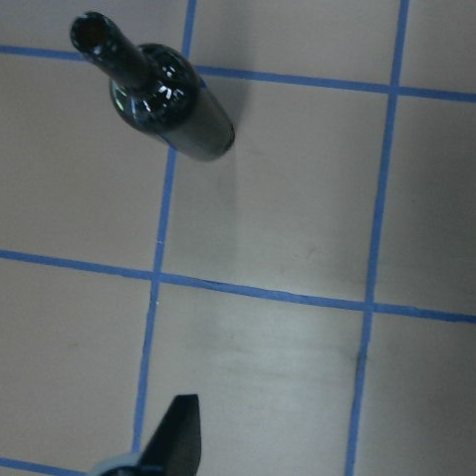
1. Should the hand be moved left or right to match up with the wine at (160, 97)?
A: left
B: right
A
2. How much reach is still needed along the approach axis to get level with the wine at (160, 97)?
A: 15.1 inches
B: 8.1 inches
B
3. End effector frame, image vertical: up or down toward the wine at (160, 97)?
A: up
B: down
A
